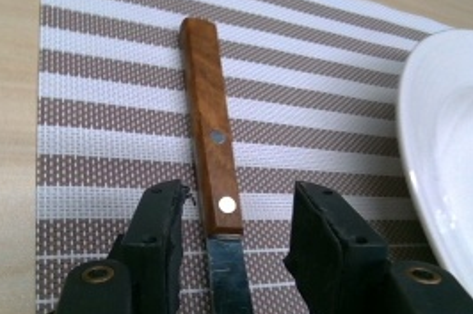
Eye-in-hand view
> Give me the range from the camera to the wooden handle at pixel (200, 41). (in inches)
~6.3 in
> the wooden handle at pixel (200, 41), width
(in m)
~0.014 m
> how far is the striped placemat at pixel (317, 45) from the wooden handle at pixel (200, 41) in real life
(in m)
~0.080 m
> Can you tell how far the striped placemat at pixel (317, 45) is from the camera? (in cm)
~20.7 cm
